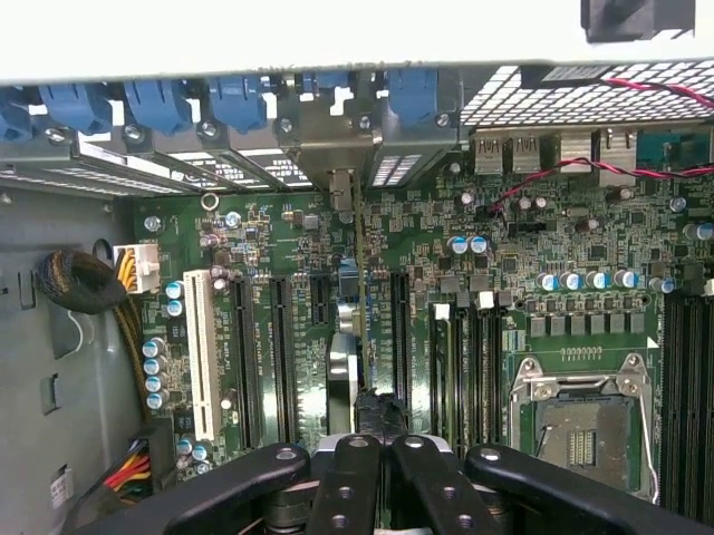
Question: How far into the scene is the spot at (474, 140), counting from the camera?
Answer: 20.3 centimeters or so.

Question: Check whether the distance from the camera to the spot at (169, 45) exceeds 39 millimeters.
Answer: Yes.

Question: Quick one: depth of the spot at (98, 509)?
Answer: Around 18.0 centimeters.

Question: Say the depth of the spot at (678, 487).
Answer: Approximately 23.6 centimeters.

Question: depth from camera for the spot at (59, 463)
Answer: Around 17.6 centimeters.

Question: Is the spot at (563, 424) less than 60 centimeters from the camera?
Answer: Yes.

